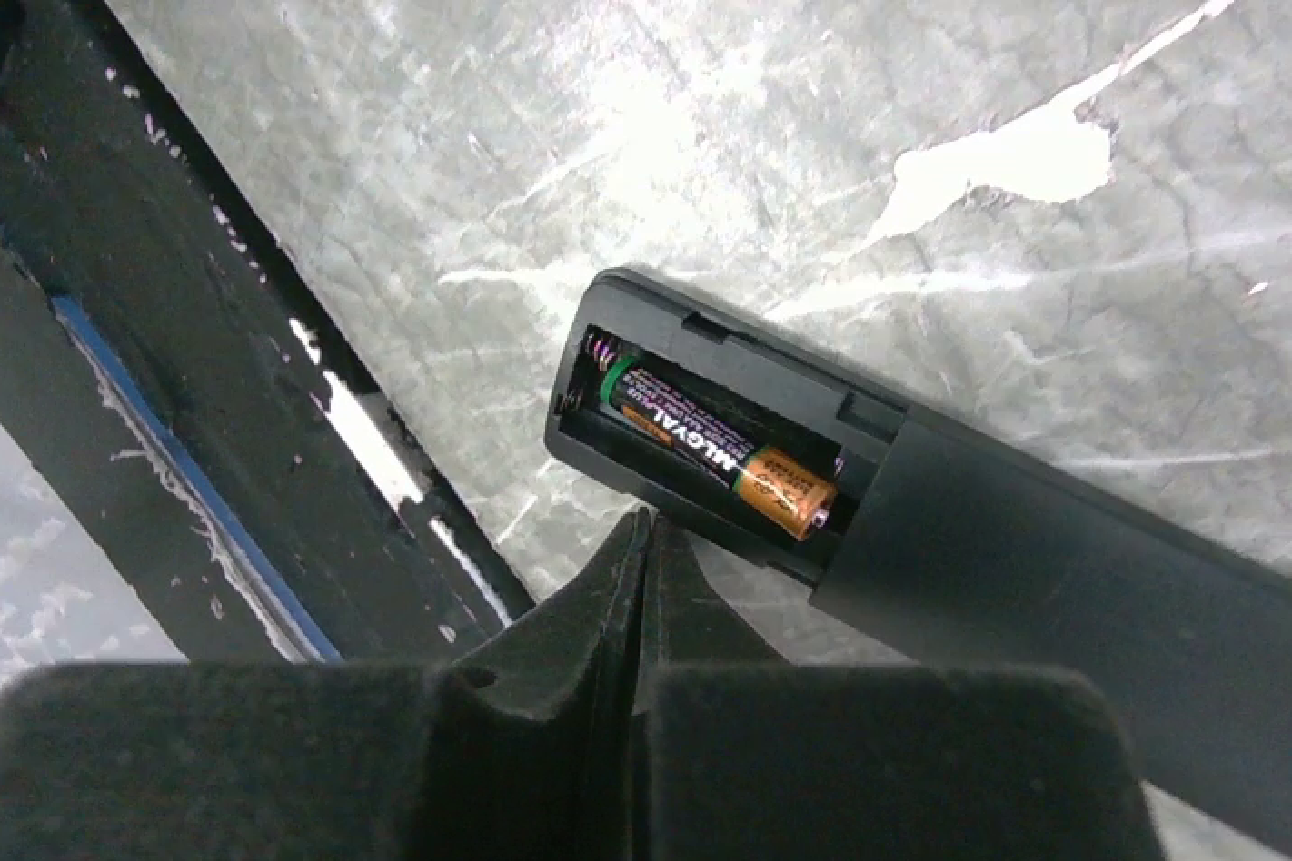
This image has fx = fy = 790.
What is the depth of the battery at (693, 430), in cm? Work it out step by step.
Physical size ~ 4.5 cm
Edge pixels: (606, 372), (827, 519)
Apparent size = sqrt((827 - 606)**2 + (519 - 372)**2) = 265 px
Distance = focal length * physical size / apparent size = 790 * 4.5 / 265 = 13.4 cm
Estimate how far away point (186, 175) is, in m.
0.168
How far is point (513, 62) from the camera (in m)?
0.131
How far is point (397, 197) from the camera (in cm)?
15.0
